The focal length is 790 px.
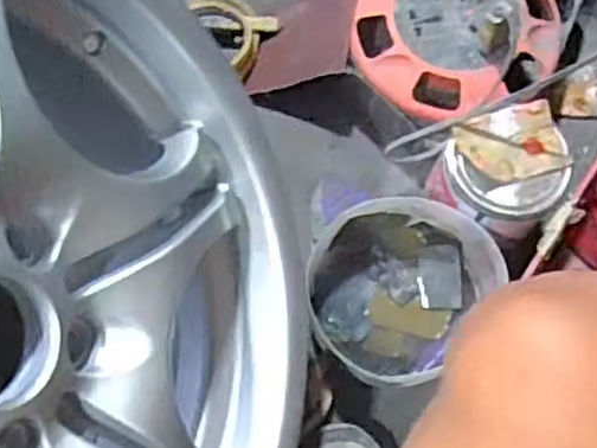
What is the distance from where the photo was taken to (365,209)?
0.672m

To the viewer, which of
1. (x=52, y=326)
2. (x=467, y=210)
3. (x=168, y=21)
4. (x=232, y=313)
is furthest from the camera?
(x=467, y=210)

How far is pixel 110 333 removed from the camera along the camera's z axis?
48.2 cm

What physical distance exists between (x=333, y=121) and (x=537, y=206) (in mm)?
229

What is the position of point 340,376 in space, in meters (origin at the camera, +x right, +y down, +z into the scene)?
(0.037, 0.133, 0.692)

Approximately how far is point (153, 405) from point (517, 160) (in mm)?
350

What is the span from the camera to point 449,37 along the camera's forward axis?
722 millimetres

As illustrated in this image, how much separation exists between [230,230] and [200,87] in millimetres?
109

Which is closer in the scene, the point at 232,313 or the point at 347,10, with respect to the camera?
the point at 232,313

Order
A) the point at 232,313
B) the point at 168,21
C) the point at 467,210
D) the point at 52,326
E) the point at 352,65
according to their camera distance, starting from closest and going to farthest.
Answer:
the point at 52,326 < the point at 168,21 < the point at 232,313 < the point at 467,210 < the point at 352,65

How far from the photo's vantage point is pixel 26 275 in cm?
43.3

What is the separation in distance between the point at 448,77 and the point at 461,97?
2.1 centimetres

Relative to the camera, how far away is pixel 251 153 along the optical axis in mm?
556

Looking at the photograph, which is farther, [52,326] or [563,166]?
[563,166]

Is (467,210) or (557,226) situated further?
(467,210)

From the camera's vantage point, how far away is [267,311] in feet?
1.885

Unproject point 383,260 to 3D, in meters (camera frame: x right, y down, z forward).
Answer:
(0.076, 0.032, 0.708)

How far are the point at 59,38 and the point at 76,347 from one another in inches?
7.57

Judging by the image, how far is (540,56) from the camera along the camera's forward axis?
72.1 centimetres

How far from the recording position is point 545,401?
10.53 inches

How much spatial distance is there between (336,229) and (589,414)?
1.450 ft

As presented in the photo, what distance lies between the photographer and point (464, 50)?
71.7 centimetres

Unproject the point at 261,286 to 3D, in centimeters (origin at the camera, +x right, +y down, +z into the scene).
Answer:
(-2.7, 4.5, 57.7)
